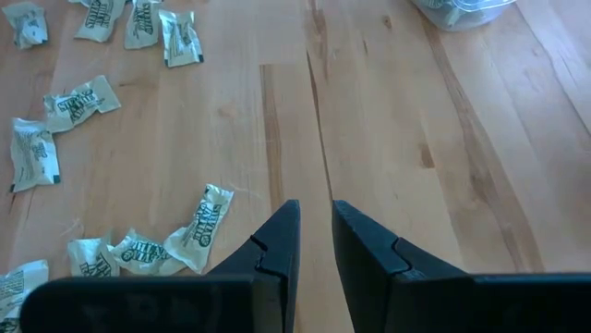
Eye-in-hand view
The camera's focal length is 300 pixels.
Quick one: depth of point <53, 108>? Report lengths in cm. Along the camera's viewing axis, point <53, 108> is 22.9 centimeters out.
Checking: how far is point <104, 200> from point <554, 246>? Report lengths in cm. The distance separating point <104, 200> and point <554, 246> is roughly 32.8 centimeters.
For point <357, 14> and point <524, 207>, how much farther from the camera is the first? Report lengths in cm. In this image, point <357, 14> is behind point <524, 207> by roughly 6.9 centimeters.
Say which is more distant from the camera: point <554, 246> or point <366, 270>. When point <554, 246> and point <366, 270> are compared by camera distance, the farther is point <554, 246>.
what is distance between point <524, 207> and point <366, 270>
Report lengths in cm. The vector from point <524, 207> to point <366, 270> has a length of 21.8 centimeters.
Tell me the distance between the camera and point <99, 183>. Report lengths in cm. As far as I can tell, point <99, 183> is 22.0 centimeters from the camera.
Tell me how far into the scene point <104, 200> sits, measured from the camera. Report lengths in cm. From the viewpoint of this photo, point <104, 200> is 21.6 centimeters away.
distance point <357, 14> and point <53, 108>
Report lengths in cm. Going straight from point <357, 14> to point <53, 108> covers 27.8 centimeters.
